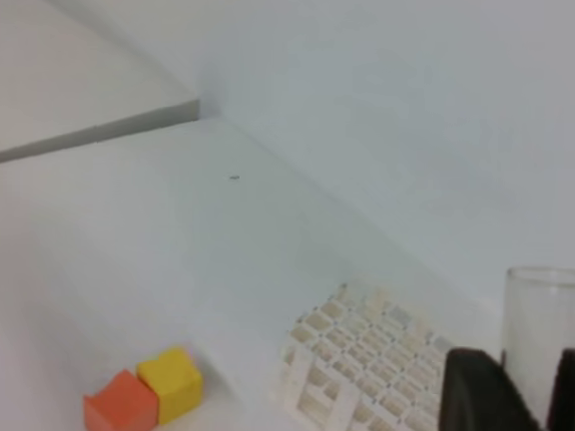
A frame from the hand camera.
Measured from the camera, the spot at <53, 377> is 17.4 in away.
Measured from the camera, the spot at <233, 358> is 18.9 in away.
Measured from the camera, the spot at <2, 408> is 16.3 in away.
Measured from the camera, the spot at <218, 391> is 17.7 in away.
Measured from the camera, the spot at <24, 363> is 17.7 in away.
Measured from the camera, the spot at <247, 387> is 18.0 in away.
